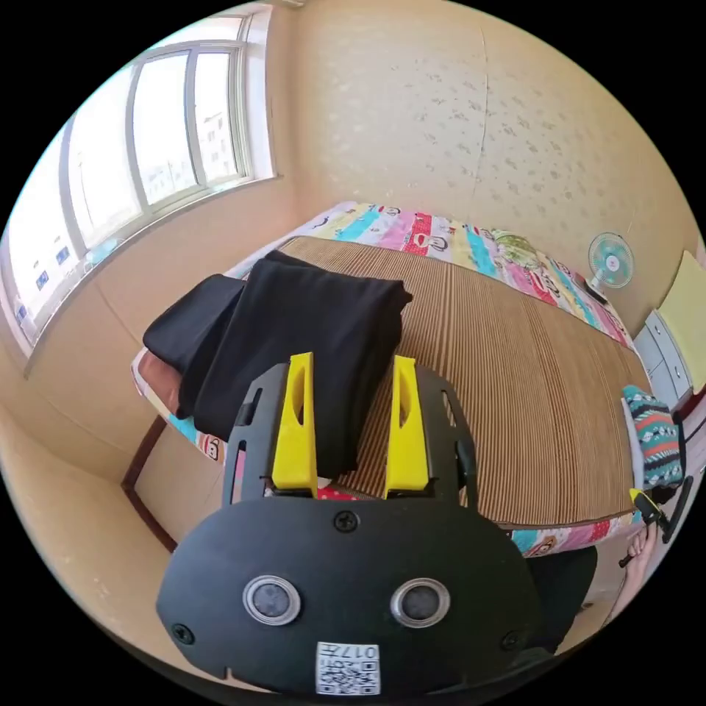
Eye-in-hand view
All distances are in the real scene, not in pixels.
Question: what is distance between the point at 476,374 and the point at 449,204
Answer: The straight-line distance between the point at 476,374 and the point at 449,204 is 1.37 m.

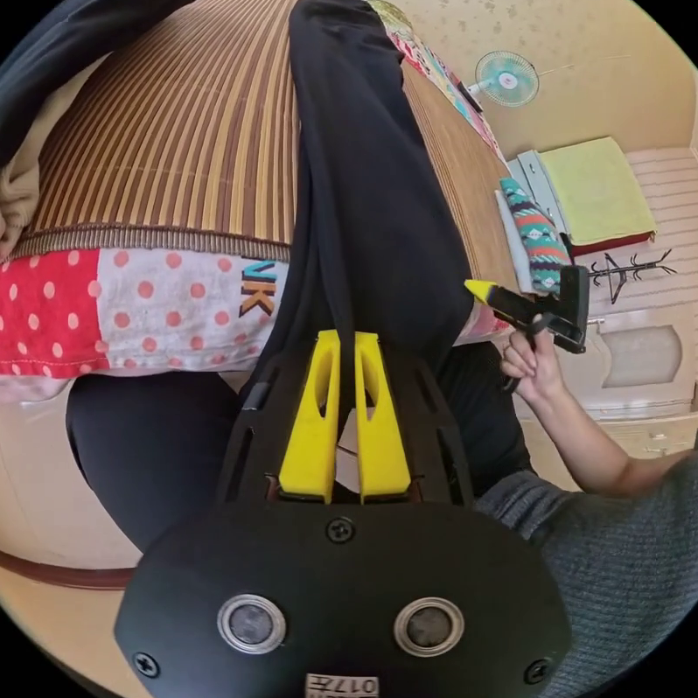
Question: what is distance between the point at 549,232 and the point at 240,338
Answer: The straight-line distance between the point at 549,232 and the point at 240,338 is 0.91 m.

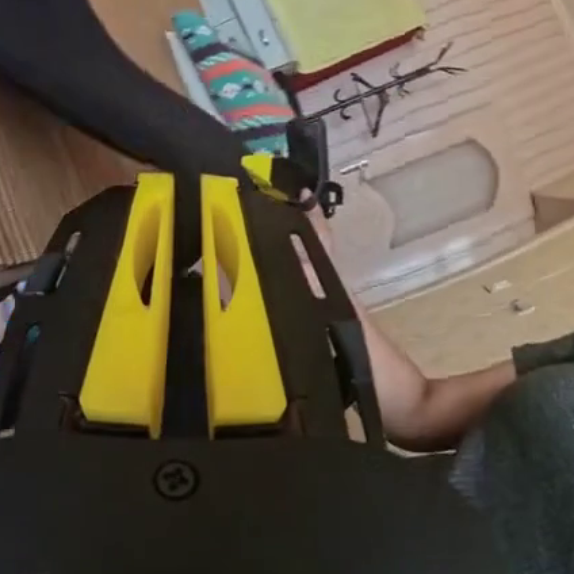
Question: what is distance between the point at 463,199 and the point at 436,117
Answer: The straight-line distance between the point at 463,199 and the point at 436,117 is 0.59 m.

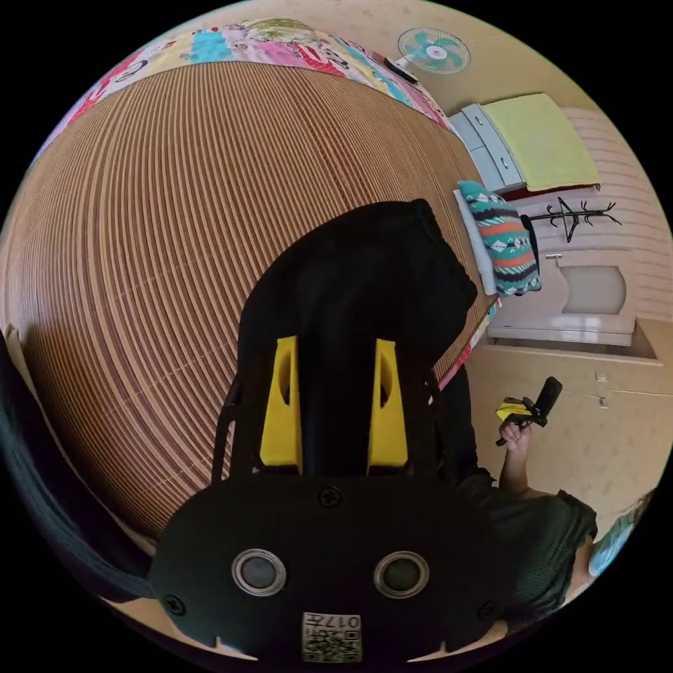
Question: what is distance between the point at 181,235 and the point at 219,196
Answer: The straight-line distance between the point at 181,235 and the point at 219,196 is 0.06 m.

